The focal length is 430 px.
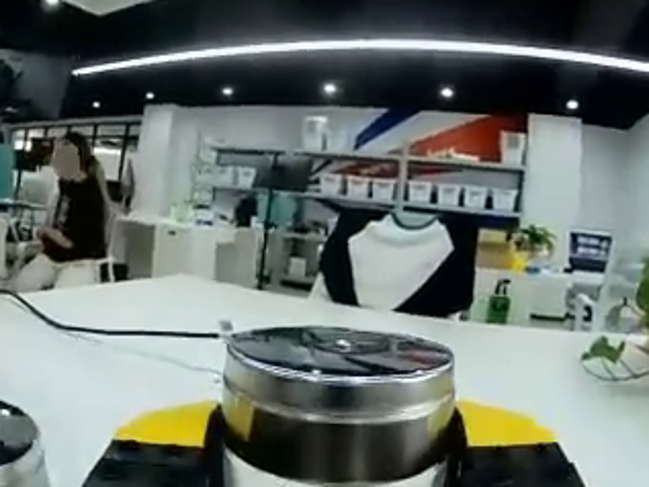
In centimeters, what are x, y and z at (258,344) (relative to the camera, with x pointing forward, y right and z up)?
(10.6, -1.6, -2.5)

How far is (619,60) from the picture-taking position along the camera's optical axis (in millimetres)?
2773

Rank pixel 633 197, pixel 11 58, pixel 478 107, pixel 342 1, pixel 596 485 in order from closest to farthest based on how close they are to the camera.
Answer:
pixel 596 485 < pixel 11 58 < pixel 342 1 < pixel 633 197 < pixel 478 107

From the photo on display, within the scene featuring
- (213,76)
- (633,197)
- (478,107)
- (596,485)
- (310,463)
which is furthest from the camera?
(213,76)

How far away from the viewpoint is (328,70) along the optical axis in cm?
510.2

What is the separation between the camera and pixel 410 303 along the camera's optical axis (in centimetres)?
107.7

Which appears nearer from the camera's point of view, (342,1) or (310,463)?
(310,463)

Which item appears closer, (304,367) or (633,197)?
(304,367)

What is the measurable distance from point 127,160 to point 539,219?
5220mm

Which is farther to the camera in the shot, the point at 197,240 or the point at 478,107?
the point at 478,107

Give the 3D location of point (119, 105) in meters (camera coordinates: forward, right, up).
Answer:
(5.331, -2.869, 1.878)

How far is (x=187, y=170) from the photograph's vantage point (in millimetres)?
5657

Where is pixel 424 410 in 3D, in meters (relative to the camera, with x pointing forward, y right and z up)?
(0.086, 0.021, -0.036)

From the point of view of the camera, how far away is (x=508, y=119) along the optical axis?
484.7cm

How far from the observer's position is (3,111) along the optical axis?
4.939 ft

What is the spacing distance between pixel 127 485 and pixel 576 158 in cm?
539.4

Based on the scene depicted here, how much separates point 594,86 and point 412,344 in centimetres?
541.4

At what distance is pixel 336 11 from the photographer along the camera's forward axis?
3615mm

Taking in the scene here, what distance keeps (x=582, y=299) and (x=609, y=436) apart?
1962mm

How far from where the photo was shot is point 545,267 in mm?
2688

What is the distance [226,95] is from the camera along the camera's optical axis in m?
5.68

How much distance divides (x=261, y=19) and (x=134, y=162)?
105.69 inches

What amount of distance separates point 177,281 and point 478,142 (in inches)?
182.93
